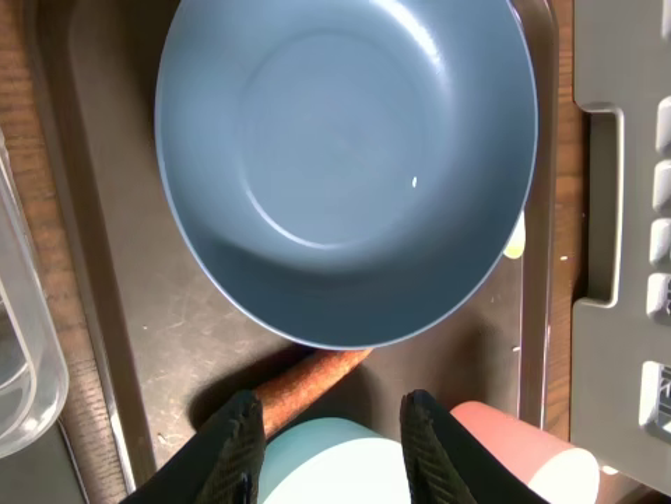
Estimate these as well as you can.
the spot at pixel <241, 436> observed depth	3.2 in
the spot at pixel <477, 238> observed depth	10.4 in
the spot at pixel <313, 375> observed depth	9.8 in
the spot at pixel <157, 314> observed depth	8.8 in
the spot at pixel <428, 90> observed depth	10.5 in
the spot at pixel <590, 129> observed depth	13.6 in
